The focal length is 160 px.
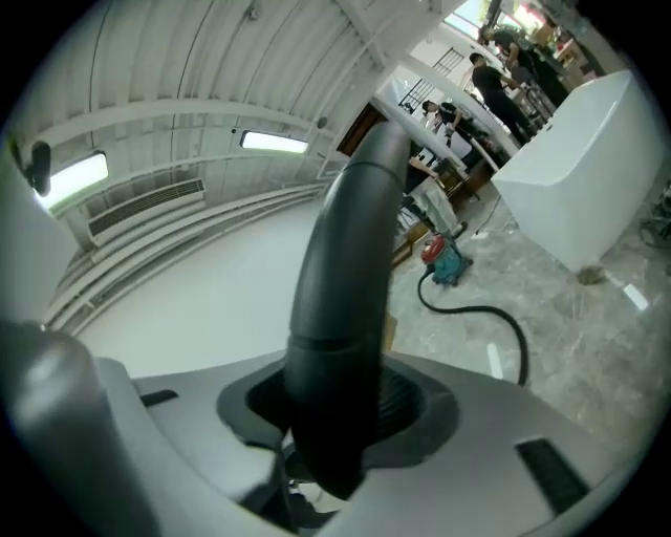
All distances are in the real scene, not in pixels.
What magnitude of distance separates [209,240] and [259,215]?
95.7 cm

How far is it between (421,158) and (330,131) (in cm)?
208.1

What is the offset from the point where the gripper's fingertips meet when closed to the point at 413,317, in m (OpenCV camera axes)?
(0.804, 0.442, 1.439)

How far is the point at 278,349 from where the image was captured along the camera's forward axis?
1.663m

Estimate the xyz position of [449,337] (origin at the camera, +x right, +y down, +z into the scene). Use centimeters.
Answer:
(83.9, 50.5, 100.3)

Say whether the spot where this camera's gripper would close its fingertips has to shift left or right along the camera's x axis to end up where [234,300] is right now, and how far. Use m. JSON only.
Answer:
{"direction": "left", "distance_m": 1.231}

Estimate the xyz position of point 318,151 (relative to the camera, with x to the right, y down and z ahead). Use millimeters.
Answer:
(-422, -2552, 2942)

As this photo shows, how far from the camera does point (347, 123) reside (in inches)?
94.35

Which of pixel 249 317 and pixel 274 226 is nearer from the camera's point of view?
pixel 249 317

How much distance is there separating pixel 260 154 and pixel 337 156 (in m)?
2.173

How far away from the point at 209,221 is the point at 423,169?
2809 mm

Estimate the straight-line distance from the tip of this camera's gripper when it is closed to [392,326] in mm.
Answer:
1735

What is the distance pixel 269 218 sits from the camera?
9.098 feet

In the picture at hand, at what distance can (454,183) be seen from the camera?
2.287 m

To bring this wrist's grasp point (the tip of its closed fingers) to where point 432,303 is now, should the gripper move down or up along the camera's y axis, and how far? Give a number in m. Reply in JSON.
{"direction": "down", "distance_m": 0.283}

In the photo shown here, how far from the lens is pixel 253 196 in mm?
2073

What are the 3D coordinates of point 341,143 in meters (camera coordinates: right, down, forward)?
(0.078, -2.884, 3.045)

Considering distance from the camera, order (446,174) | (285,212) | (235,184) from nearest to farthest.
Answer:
1. (235,184)
2. (446,174)
3. (285,212)

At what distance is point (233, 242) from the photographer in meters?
2.095

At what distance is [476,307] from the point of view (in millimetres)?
954

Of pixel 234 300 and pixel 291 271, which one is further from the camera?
pixel 291 271

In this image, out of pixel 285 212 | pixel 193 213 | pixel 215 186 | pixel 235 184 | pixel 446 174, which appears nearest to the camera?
pixel 193 213

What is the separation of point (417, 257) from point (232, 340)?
2878 millimetres

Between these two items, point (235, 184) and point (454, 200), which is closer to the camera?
point (235, 184)

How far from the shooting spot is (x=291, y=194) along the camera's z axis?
9.618 feet

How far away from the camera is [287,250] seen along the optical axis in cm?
259.1

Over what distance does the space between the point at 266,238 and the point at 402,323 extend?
7.708 ft
